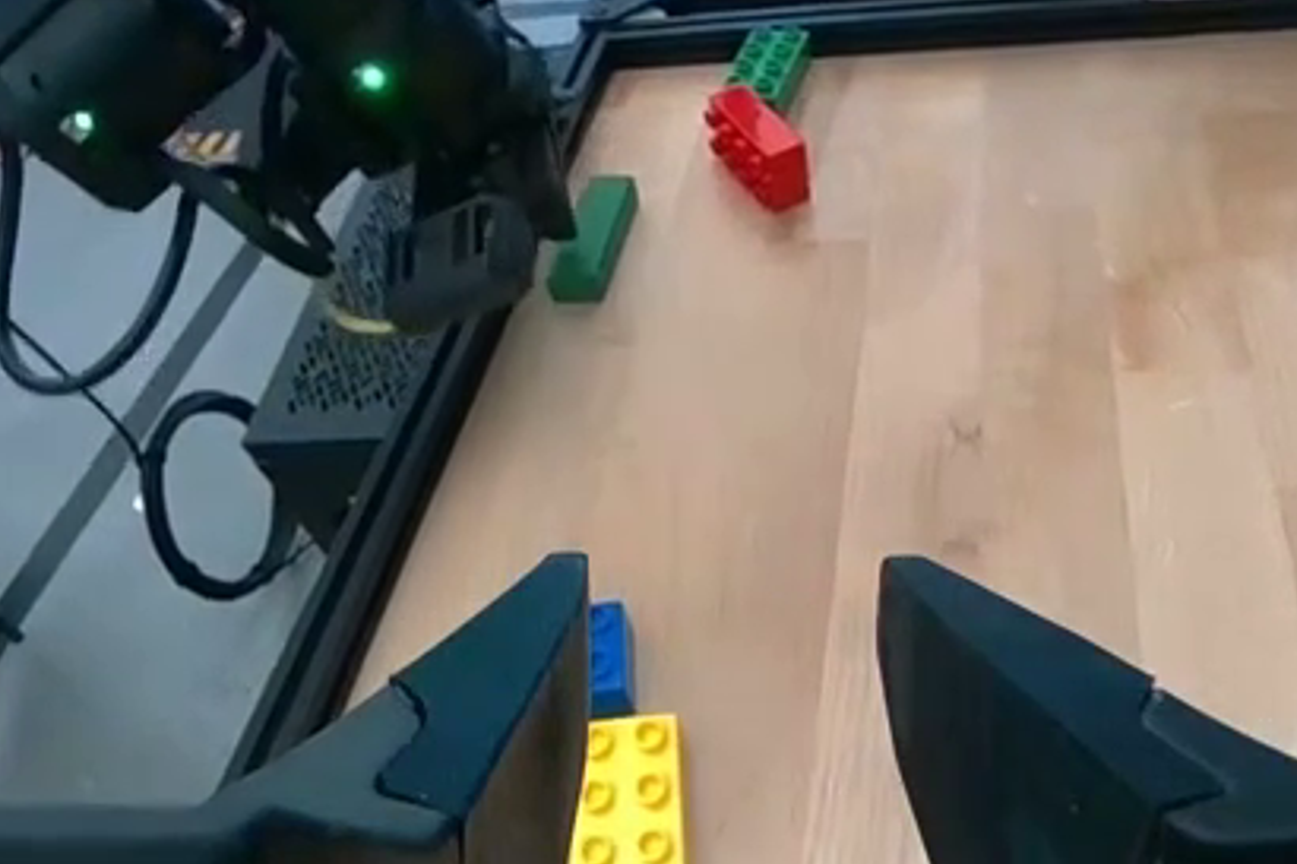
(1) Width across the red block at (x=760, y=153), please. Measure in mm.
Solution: The red block at (x=760, y=153): about 35 mm.
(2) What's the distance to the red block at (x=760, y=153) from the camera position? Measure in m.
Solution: The red block at (x=760, y=153) sits about 0.46 m away.
